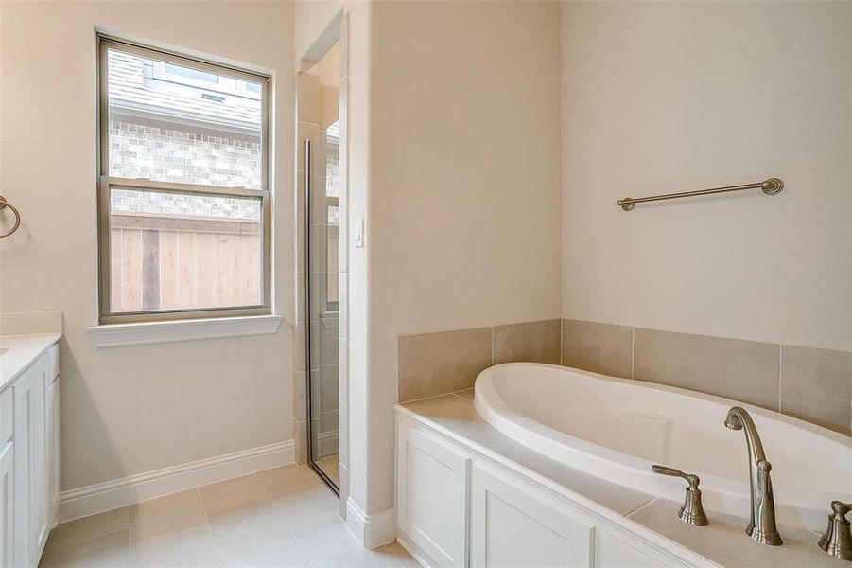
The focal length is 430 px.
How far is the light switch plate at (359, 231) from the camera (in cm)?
175.3
